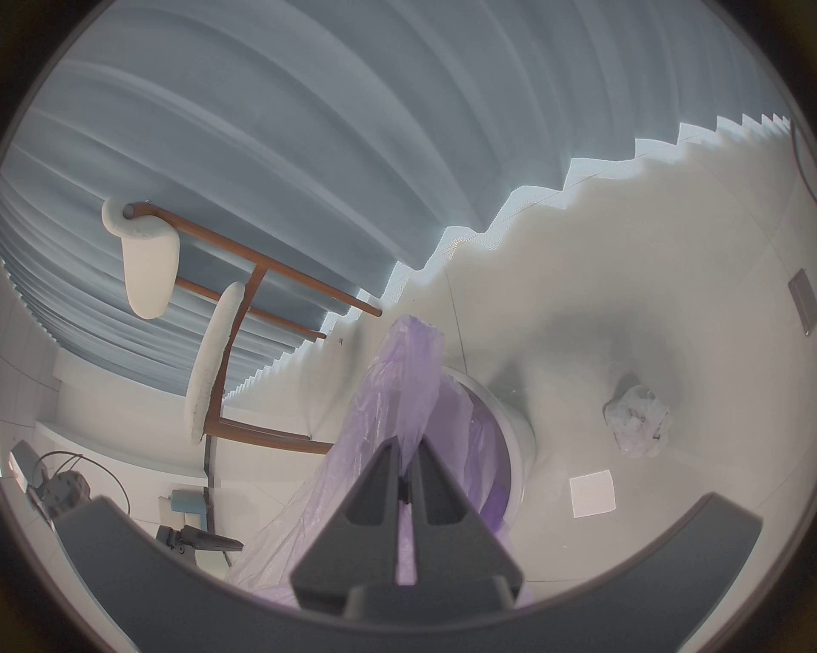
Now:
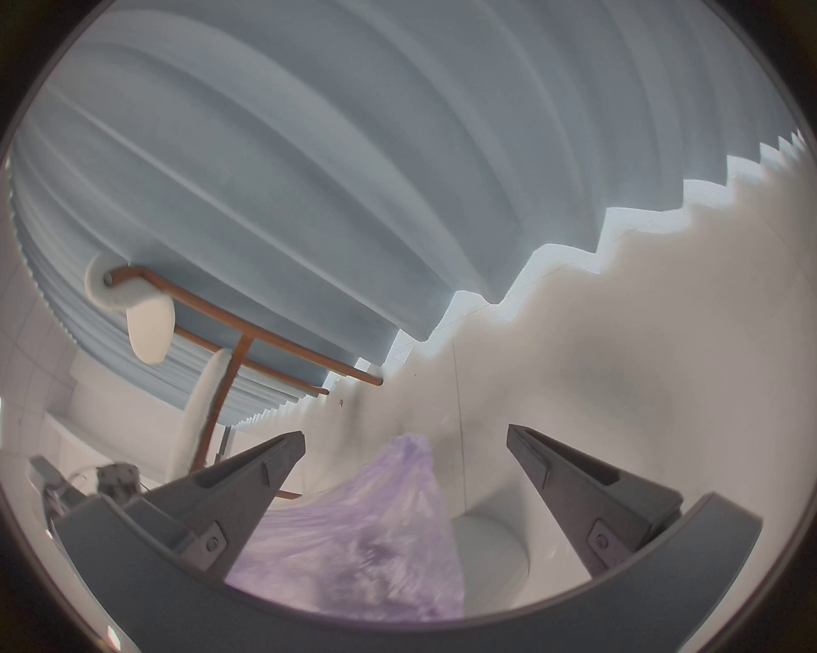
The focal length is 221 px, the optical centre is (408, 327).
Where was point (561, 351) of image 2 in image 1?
[537, 263]
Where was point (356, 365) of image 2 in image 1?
[358, 296]
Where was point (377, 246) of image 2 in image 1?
[383, 182]
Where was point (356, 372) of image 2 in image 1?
[358, 303]
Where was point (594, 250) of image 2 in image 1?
[560, 189]
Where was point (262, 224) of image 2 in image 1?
[288, 157]
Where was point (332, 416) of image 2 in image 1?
[332, 356]
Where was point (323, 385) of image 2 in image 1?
[321, 329]
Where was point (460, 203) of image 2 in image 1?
[454, 146]
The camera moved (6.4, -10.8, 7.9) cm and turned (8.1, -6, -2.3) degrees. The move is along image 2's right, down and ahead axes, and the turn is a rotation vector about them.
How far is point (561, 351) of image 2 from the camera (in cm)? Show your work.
In image 1: (537, 263)
Lens distortion: too large to triangulate
Depth ≈ 33.0 cm
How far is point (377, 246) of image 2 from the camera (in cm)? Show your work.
In image 1: (383, 182)
Lens distortion: too large to triangulate
Depth ≈ 40.8 cm
